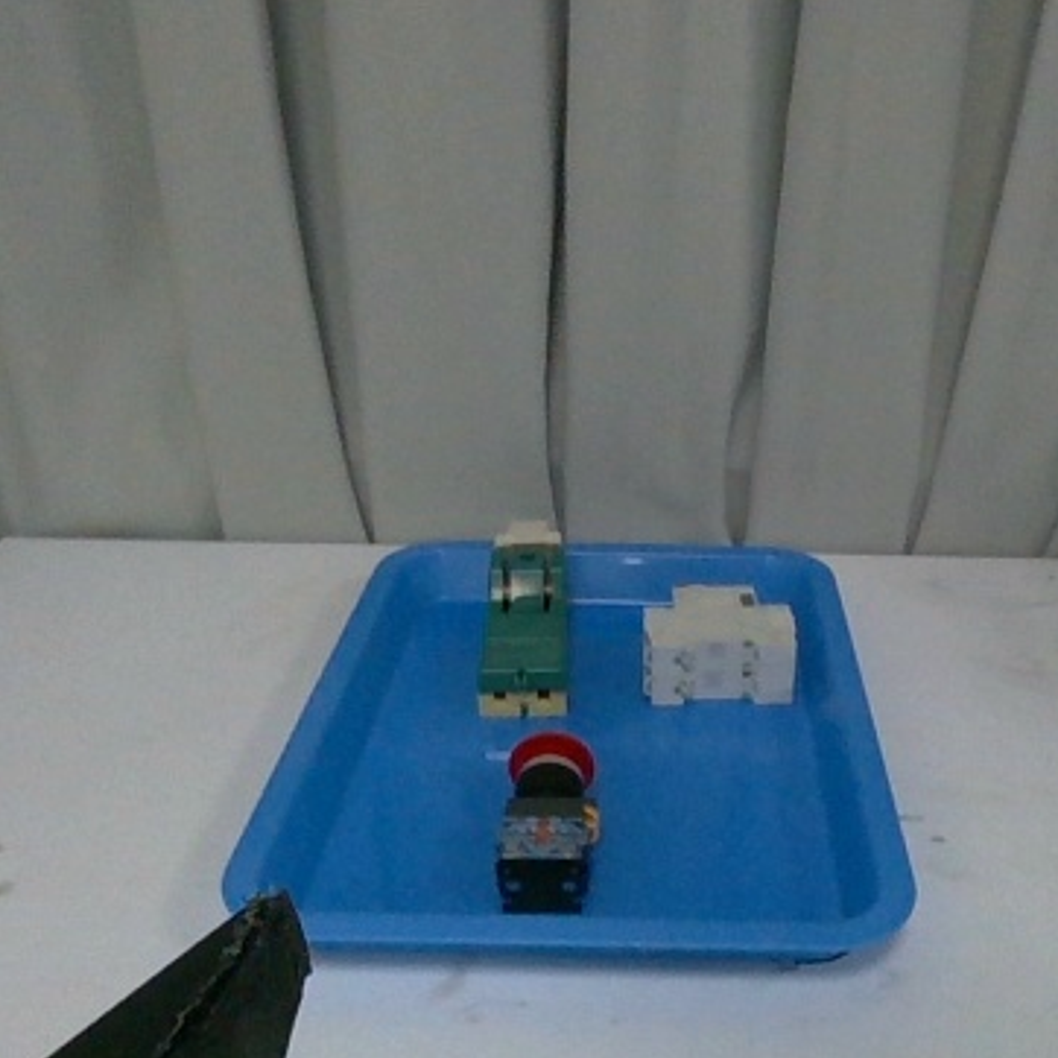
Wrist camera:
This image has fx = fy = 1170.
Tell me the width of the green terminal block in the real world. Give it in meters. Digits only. 0.044
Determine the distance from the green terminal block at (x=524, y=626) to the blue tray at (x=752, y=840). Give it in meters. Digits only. 0.183
